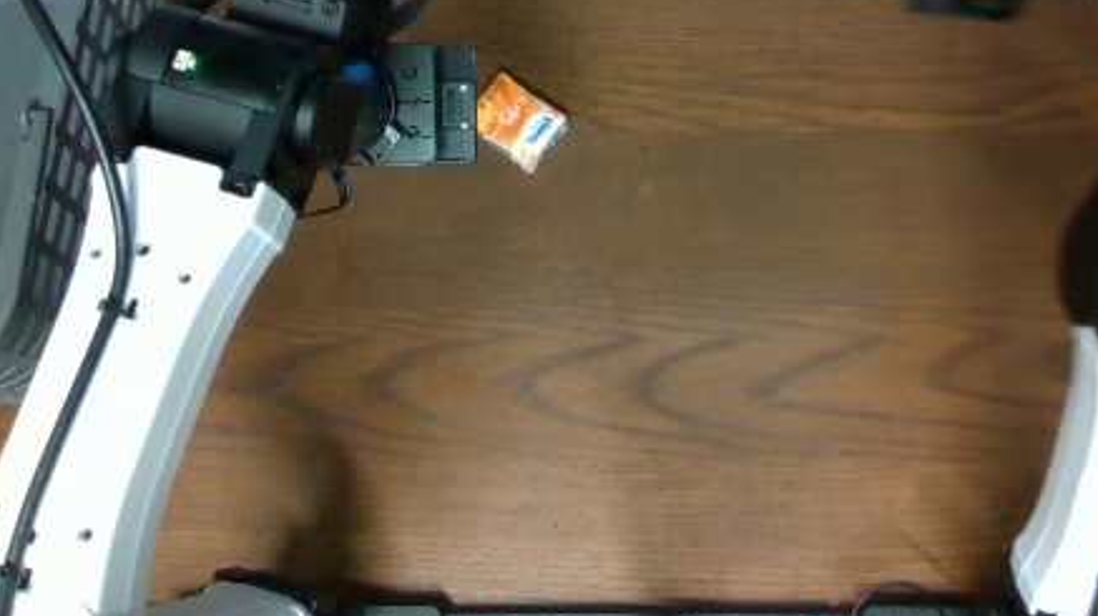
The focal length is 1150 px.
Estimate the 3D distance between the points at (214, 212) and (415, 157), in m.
0.201
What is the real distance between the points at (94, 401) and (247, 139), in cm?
10.6
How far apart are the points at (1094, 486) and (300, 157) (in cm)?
46.0
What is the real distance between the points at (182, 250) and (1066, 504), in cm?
50.1
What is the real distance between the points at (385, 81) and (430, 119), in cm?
5.2
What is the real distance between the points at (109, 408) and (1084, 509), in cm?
50.8
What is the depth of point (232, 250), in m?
0.421
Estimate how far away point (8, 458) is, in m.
0.395
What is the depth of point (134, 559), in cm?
41.3
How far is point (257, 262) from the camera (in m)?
0.446
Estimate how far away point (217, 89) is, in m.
0.429
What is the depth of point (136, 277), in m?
0.411
